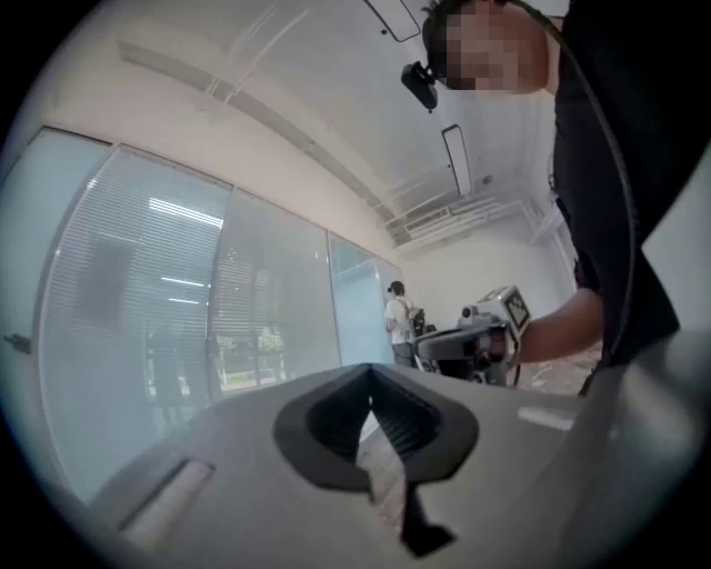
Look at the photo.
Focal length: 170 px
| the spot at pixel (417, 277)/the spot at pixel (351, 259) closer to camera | The spot at pixel (351, 259) |
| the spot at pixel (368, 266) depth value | 2.3 m |
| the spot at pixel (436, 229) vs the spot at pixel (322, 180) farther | The spot at pixel (436, 229) |
